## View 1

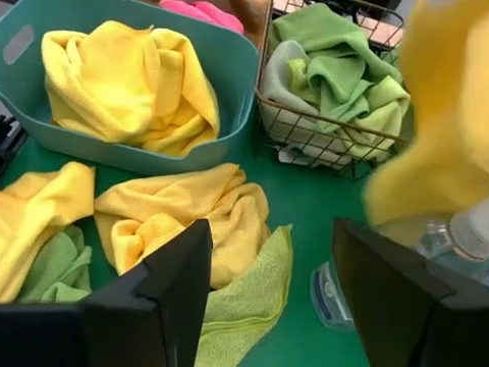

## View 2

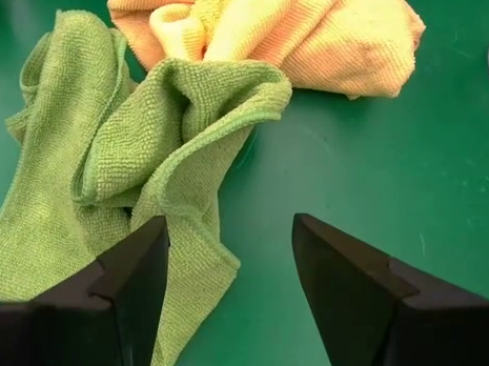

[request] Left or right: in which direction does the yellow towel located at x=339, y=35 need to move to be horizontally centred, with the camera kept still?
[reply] left
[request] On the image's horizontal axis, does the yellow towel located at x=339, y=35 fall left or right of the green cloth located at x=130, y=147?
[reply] right
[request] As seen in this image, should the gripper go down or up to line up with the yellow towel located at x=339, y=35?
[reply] up
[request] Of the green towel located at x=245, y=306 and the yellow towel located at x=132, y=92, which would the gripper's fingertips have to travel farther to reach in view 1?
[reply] yellow towel
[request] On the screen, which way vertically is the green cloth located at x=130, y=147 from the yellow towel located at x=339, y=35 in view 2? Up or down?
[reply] down
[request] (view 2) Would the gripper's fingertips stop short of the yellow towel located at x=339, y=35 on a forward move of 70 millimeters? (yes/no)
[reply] Yes.
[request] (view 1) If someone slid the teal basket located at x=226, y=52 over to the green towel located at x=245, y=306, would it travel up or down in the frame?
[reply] down
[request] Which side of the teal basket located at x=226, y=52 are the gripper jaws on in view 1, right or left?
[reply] right
